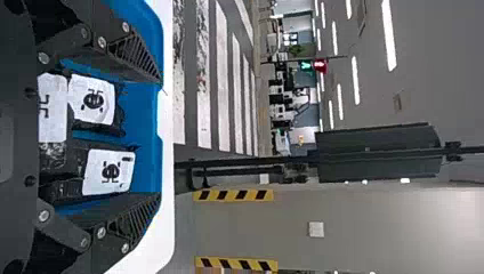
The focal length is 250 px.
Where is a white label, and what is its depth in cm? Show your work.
Pixel: (110, 168)
Opposite edges: (107, 193), (110, 150)
Apparent size = √((110 - 107)² + (193 - 150)²) = 43 px
True size ≈ 5.5 cm
Depth = focal length × true size / apparent size = 250 × 5.5 / 43 = 32.0 cm
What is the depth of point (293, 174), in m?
11.534
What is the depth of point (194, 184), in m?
2.471
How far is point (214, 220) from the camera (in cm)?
240.7
